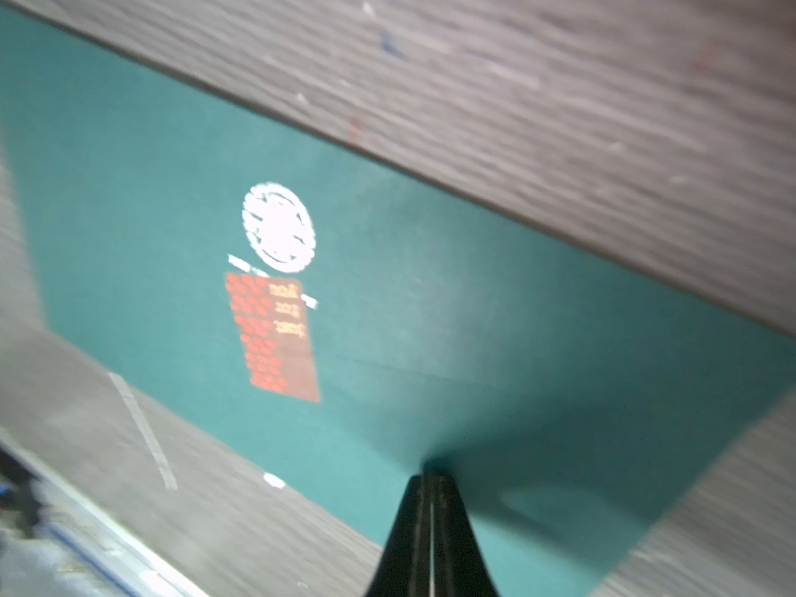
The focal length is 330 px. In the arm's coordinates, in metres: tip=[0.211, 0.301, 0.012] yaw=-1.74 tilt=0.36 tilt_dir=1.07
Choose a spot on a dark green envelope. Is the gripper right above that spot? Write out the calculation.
Dark green envelope: pixel (507, 357)
Going straight down, the gripper lands at: (445, 488)
Gap right in the image ≈ 0.014 m
Gap up in the image ≈ 0.042 m
Image right, in the arm's axes = (cos(yaw), sin(yaw)) = (cos(-1.74), sin(-1.74)) = (-0.168, -0.986)
Image up, in the arm's axes = (-sin(yaw), cos(yaw)) = (0.986, -0.168)
Move = gap right × image right + gap up × image up = 0.014 × (-0.168, -0.986) + 0.042 × (0.986, -0.168) = (0.039, -0.021) m
Target = tip + move = (0.211, 0.301) + (0.039, -0.021) = (0.250, 0.280) m
Distance to move = √(0.039² + (-0.021)²) = 0.044 m
Lined up (within 0.02 m)? 0.044 ≥ 0.02, so no
